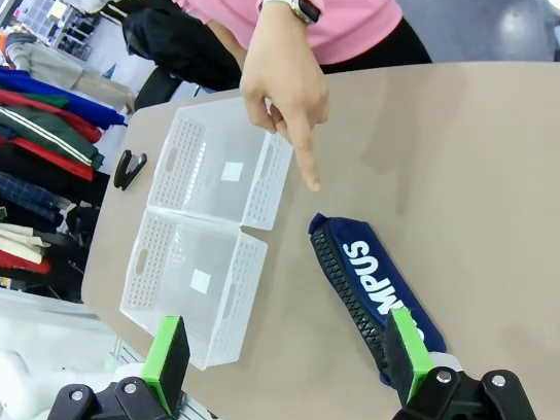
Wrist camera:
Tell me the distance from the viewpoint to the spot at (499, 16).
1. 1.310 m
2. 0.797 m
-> 1
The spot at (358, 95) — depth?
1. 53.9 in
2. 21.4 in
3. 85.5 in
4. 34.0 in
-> 2
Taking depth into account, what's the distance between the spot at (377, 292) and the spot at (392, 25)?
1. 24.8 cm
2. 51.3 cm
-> 2
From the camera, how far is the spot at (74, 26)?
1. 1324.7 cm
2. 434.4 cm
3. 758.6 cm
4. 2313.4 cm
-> 2
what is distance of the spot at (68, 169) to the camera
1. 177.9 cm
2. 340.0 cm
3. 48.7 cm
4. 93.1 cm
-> 1
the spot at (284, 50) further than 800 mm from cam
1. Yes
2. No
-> 2
